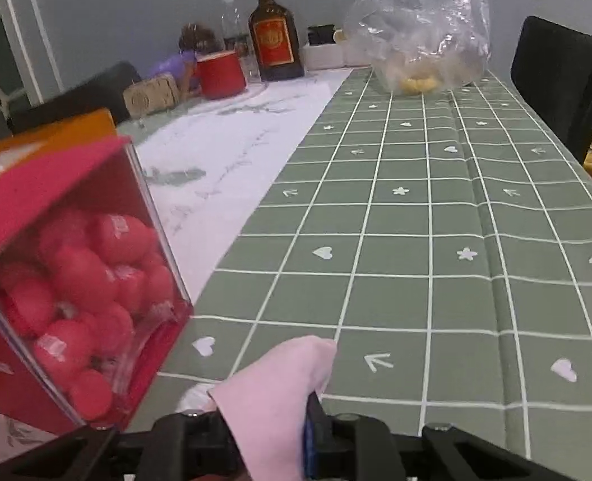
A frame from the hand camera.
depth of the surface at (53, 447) 64 mm
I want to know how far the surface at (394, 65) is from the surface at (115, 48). 874 mm
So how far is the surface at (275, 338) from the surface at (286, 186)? 195 mm
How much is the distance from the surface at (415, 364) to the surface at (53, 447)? 166 mm
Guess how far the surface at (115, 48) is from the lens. 1066 mm
